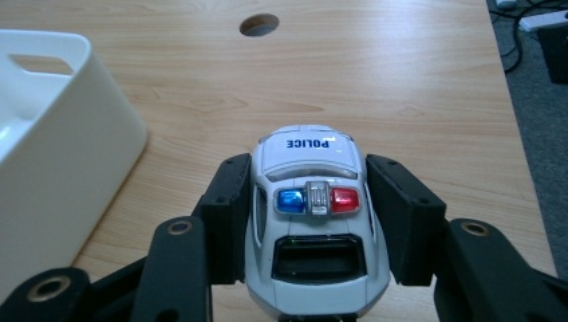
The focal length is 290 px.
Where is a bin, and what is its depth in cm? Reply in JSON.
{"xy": [54, 134], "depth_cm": 17.2}
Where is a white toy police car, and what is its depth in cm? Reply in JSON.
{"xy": [311, 222], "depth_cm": 8.0}
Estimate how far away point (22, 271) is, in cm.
17.2
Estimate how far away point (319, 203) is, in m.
0.078
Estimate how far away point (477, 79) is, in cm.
25.2
